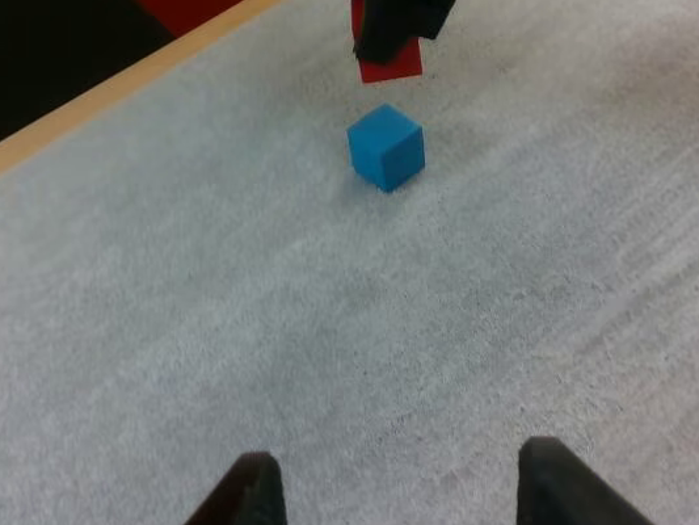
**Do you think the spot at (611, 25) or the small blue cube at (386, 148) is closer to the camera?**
Should be the small blue cube at (386, 148).

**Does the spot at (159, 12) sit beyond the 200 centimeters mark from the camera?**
Nope.

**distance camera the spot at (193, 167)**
It's roughly 62.1 centimeters from the lens.

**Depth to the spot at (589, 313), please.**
Somewhere near 48.6 centimeters.

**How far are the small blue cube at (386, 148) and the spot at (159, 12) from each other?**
They're about 61.8 centimeters apart.

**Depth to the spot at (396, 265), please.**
That's 53.1 centimeters.

